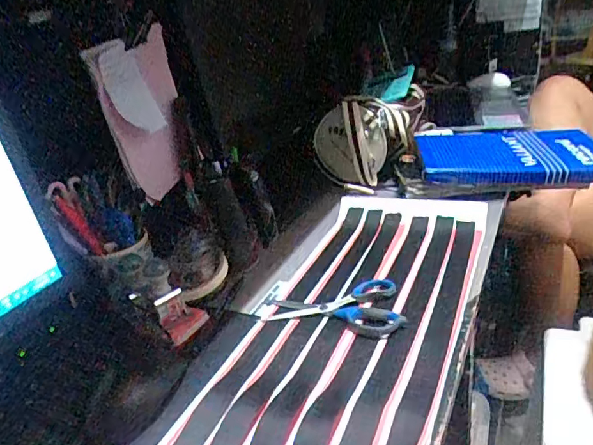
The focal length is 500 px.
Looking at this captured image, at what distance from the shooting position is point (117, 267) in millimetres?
561

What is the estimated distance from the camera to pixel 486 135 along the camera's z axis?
2.993 ft

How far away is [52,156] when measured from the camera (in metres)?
0.561

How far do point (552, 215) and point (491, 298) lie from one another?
24.9 cm

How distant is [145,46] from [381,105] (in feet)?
1.343

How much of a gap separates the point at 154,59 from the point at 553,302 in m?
0.986

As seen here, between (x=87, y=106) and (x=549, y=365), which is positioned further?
(x=549, y=365)

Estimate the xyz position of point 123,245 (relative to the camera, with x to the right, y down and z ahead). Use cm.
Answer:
(-19.7, 2.6, 56.5)

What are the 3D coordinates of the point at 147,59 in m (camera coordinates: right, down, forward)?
(-0.174, -0.191, 0.584)

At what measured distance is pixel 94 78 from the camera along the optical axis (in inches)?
20.76

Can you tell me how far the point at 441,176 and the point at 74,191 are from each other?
0.506m

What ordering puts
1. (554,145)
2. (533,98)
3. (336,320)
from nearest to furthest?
(336,320)
(554,145)
(533,98)

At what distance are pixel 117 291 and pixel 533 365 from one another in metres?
0.977

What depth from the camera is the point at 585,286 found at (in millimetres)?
1091

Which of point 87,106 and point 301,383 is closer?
point 301,383

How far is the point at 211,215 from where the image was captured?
62.5 cm

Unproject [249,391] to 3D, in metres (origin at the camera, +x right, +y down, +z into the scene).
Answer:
(-0.046, 0.165, 0.487)

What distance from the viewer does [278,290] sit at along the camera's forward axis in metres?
0.617

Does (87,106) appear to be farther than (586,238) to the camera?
No

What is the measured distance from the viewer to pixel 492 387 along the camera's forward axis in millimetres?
1142

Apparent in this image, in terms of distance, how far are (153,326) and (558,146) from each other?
672 mm

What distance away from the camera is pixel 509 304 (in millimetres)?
1142

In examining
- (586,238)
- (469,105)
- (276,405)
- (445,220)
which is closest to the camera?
(276,405)
